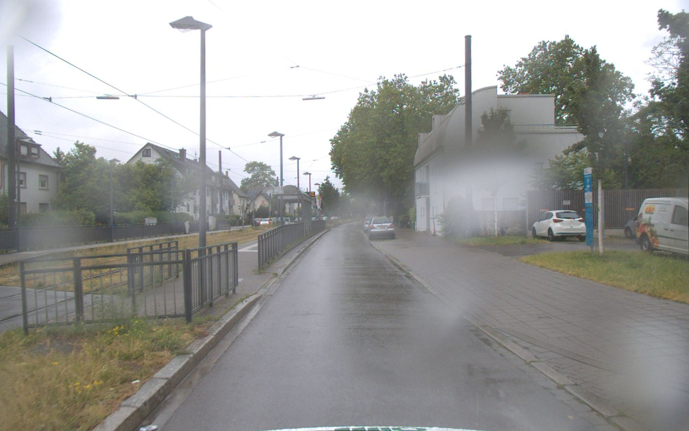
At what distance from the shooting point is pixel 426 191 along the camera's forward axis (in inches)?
1791

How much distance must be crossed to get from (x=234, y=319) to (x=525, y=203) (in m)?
28.5

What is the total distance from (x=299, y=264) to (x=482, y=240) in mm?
12895

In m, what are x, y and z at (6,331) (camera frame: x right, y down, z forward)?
(-4.63, 1.53, 7.82)

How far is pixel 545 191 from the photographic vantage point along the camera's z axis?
32358mm

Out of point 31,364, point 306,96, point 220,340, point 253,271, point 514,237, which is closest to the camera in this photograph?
point 31,364

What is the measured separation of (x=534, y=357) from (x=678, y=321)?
2.64 m

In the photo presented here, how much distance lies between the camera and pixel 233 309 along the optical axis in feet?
29.1

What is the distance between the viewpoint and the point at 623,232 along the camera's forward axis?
3236 centimetres

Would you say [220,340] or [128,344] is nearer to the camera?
[128,344]

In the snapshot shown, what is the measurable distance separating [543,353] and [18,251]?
22.8m

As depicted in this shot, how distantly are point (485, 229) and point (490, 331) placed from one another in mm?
26485

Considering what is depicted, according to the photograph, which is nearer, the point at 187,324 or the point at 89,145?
the point at 187,324

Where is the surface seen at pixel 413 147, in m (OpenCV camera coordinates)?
(6.26, -6.04, 57.37)

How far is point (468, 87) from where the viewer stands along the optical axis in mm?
33240

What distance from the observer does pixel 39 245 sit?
997 inches

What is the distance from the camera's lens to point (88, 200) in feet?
196

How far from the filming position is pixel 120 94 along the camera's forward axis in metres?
34.2

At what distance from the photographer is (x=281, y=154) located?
23.8 m

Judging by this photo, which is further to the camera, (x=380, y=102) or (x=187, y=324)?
(x=380, y=102)

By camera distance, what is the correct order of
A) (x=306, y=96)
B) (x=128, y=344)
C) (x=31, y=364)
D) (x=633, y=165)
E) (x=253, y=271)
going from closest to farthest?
(x=31, y=364), (x=128, y=344), (x=253, y=271), (x=306, y=96), (x=633, y=165)

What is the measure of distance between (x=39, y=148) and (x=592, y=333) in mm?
64410

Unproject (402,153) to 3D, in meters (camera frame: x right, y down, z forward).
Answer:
(5.20, -5.51, 57.32)
